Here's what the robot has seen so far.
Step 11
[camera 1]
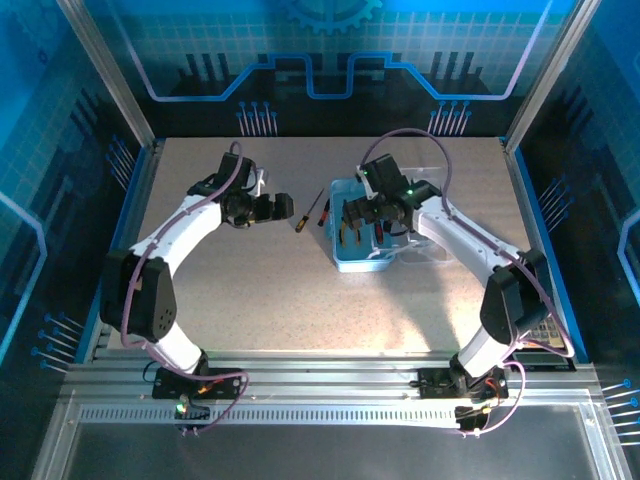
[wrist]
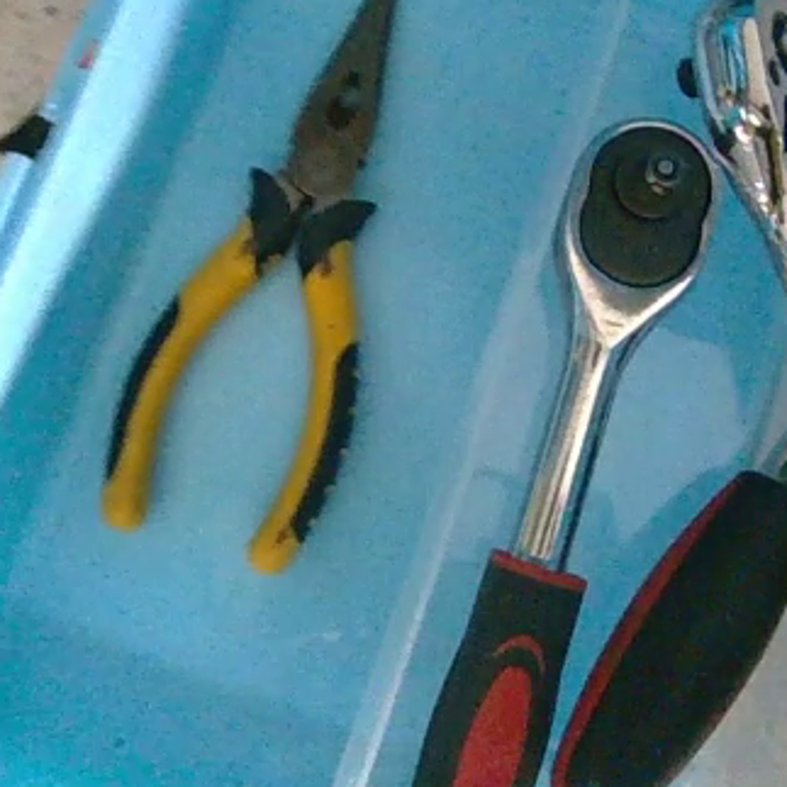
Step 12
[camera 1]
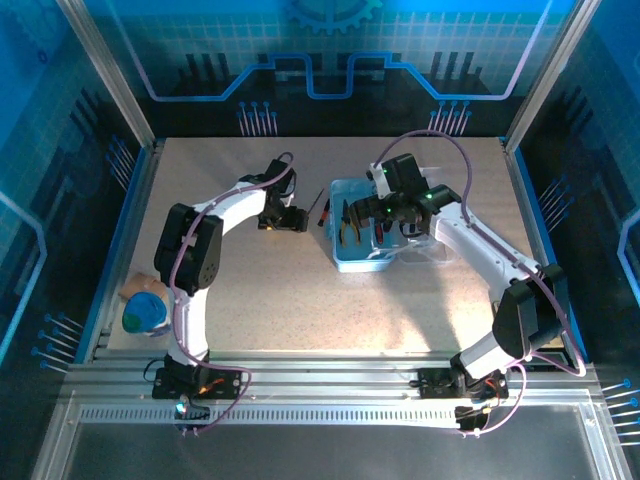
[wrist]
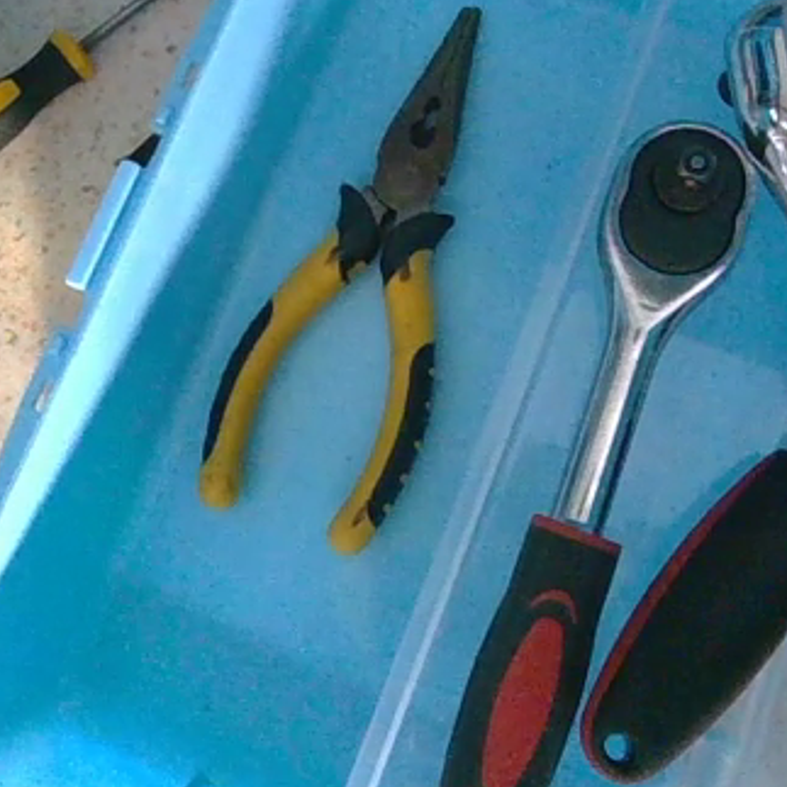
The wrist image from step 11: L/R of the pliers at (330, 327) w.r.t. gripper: Left
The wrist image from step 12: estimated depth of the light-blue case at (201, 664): 26 centimetres
